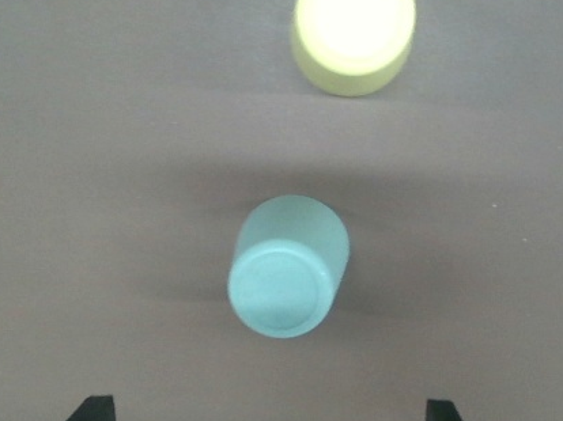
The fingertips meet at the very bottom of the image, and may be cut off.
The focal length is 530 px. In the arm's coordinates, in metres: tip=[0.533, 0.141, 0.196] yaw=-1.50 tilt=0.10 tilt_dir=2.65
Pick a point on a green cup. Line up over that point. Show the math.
Green cup: at (288, 266)
Spot straight below the gripper: (299, 289)
Offset right in the picture ~ -0.005 m
Offset up in the picture ~ 0.012 m
Picture right, in the arm's axes = (cos(yaw), sin(yaw)) = (cos(-1.50), sin(-1.50)) = (0.071, -0.997)
Picture up, in the arm's axes = (-sin(yaw), cos(yaw)) = (0.997, 0.071)
Move = offset right * picture right + offset up * picture up = -0.005 * (0.071, -0.997) + 0.012 * (0.997, 0.071) = (0.012, 0.006) m
Target = tip + move = (0.533, 0.141) + (0.012, 0.006) = (0.545, 0.147) m
Distance to move = sqrt(0.012**2 + 0.006**2) = 0.013 m
Lined up before the move (within 0.02 m)? 0.013 < 0.02, so yes
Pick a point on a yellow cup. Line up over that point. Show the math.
Yellow cup: at (354, 23)
Spot straight below the gripper: (299, 289)
Offset right in the picture ~ 0.028 m
Offset up in the picture ~ 0.133 m
Picture right, in the arm's axes = (cos(yaw), sin(yaw)) = (cos(-1.50), sin(-1.50)) = (0.071, -0.997)
Picture up, in the arm's axes = (-sin(yaw), cos(yaw)) = (0.997, 0.071)
Move = offset right * picture right + offset up * picture up = 0.028 * (0.071, -0.997) + 0.133 * (0.997, 0.071) = (0.135, -0.018) m
Target = tip + move = (0.533, 0.141) + (0.135, -0.018) = (0.668, 0.123) m
Distance to move = sqrt(0.135**2 + (-0.018)**2) = 0.136 m
Lined up before the move (within 0.02 m)? 0.136 >= 0.02, so no
